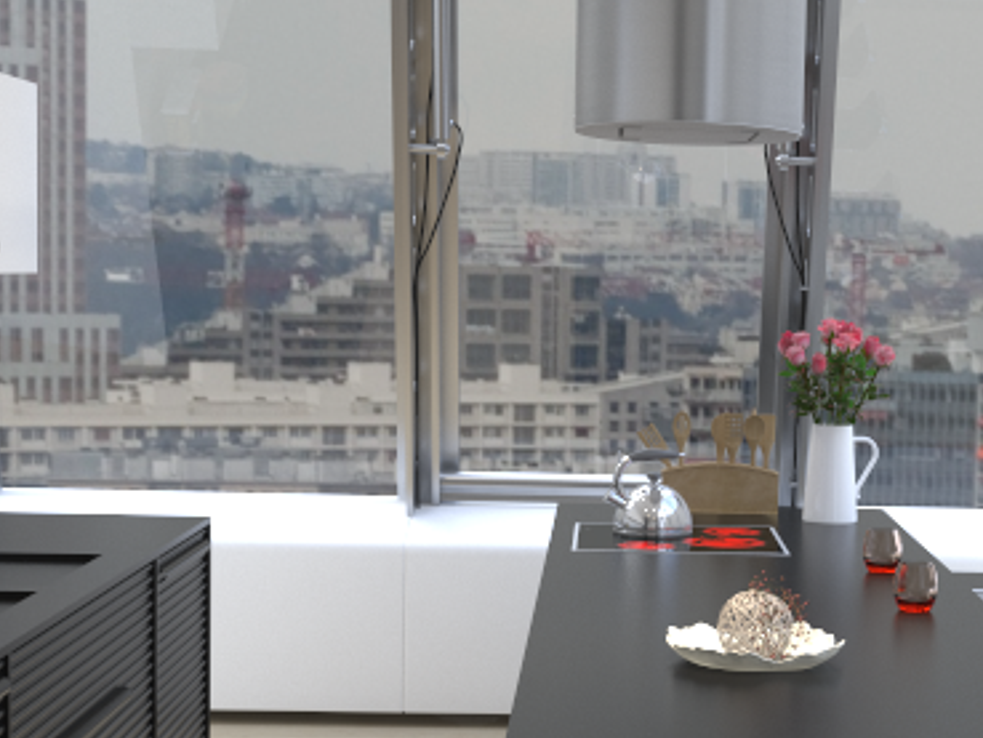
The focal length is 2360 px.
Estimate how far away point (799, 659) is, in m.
4.411
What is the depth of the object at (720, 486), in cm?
713.9
